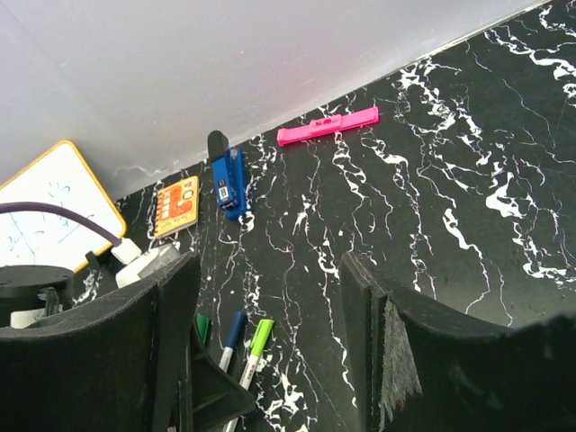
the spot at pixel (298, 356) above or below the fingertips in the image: Below.
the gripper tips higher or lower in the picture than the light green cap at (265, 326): Higher.
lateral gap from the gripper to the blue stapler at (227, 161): Left 8.0 centimetres.
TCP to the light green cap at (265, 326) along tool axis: 7.5 centimetres.
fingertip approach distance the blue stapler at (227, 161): 33.4 centimetres.
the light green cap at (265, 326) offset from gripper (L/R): Left 1.7 centimetres.
